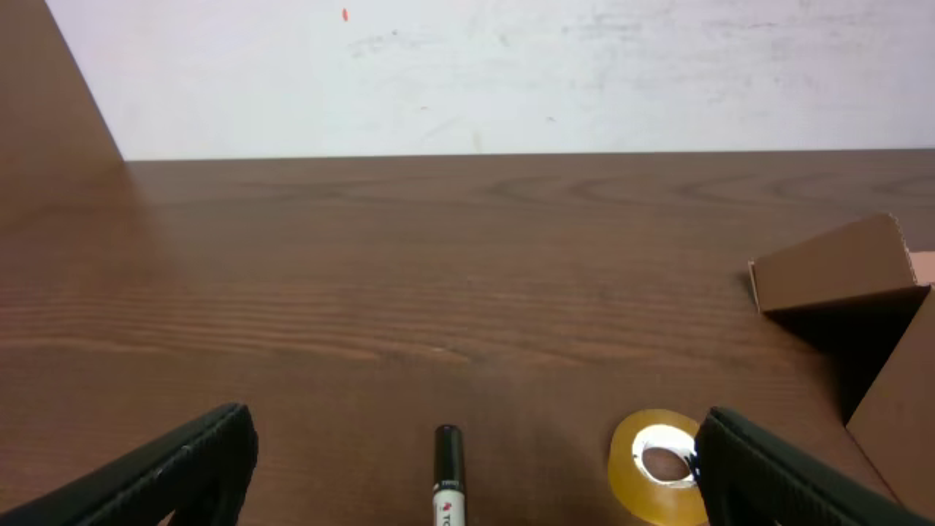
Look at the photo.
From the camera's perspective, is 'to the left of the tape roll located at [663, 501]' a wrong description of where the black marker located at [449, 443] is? no
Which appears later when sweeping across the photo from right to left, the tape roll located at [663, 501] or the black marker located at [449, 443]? the black marker
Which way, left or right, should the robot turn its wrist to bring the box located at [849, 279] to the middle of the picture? right
